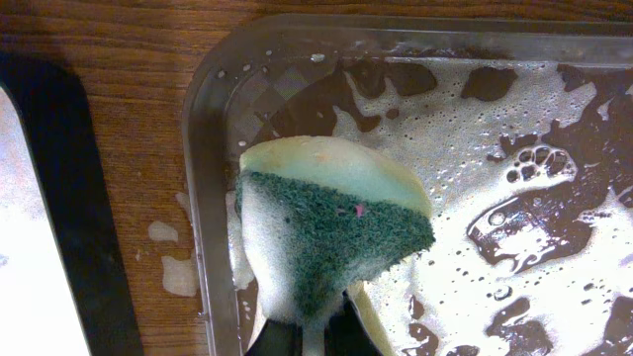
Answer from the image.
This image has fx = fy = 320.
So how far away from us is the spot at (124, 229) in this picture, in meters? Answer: 0.170m
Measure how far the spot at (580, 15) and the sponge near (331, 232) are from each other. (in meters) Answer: 0.141m
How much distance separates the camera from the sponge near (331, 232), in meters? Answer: 0.077m
